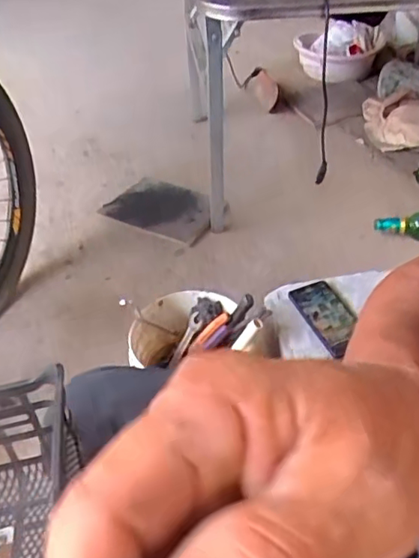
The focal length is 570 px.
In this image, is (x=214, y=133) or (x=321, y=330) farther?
(x=214, y=133)

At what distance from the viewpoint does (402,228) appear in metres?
1.328

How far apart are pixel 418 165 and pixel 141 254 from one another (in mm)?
774

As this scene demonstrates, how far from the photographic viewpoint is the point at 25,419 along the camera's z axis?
50.0 cm

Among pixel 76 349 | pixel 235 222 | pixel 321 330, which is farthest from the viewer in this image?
pixel 235 222

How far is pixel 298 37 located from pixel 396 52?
0.340 m

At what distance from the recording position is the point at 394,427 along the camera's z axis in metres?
0.137

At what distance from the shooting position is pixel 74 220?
5.302 ft

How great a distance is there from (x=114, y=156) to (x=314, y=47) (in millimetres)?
775

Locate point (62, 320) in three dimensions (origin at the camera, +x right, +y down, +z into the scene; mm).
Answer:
(-313, 90, 1263)

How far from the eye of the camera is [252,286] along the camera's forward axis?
1.409m

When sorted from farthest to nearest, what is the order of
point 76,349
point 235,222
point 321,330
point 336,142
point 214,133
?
point 336,142 > point 235,222 > point 214,133 > point 76,349 > point 321,330

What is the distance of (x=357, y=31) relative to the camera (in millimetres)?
1869

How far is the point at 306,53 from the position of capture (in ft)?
6.369

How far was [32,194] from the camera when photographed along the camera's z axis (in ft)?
4.497

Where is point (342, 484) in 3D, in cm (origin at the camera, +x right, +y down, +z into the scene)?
(2.8, 4.4, 11.7)

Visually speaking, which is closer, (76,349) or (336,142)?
(76,349)

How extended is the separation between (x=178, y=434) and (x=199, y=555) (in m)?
0.025

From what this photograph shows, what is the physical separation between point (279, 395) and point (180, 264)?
1.266 m

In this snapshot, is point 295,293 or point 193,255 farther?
point 193,255

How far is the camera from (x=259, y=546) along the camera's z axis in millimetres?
105

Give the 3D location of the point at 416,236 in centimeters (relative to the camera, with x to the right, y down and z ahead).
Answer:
(49.5, -10.2, 133.0)

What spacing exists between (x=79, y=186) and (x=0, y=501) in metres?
1.289
